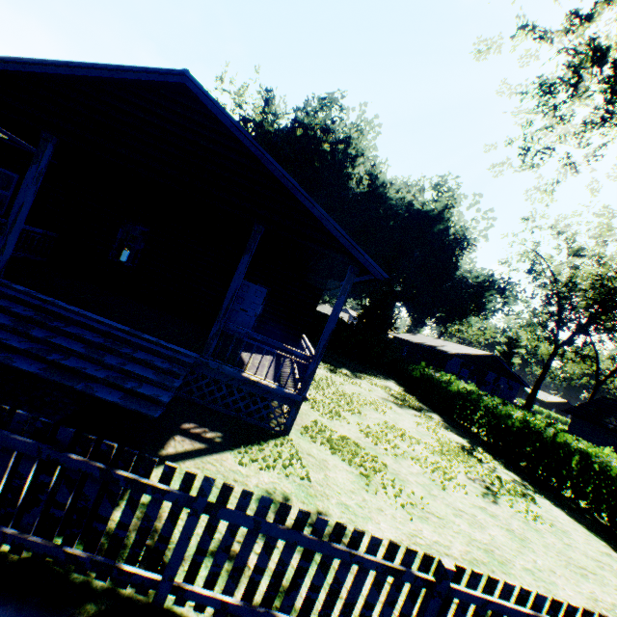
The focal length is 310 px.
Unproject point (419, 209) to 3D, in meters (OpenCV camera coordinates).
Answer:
(15.07, -13.37, 41.75)

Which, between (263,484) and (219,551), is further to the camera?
(263,484)

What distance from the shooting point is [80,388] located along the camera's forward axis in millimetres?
5605

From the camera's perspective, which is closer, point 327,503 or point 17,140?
point 327,503

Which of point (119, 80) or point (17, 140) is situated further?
point (17, 140)

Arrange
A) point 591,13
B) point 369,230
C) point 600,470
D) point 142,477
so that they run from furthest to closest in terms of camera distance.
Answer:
1. point 369,230
2. point 600,470
3. point 591,13
4. point 142,477

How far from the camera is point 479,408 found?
18.2 m

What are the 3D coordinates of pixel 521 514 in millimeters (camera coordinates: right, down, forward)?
(6078, 5885, 8820)

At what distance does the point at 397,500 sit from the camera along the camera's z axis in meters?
6.69

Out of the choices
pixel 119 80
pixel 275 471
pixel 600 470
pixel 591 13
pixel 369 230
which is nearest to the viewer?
pixel 275 471

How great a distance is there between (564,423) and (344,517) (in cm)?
10092

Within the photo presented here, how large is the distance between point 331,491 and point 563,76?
17119 mm

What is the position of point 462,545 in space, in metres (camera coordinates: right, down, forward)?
(3.00, 4.61, 6.01)

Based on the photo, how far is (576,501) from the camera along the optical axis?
12.1m

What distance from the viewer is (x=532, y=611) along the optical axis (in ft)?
10.5

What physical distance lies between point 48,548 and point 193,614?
145cm

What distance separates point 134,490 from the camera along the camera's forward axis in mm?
2783

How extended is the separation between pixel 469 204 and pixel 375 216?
12.2m

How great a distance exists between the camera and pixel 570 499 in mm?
11992

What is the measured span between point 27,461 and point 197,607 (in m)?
2.07

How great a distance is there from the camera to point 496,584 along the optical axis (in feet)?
10.4

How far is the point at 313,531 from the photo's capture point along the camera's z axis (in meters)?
2.98

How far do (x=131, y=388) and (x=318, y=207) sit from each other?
5300 millimetres
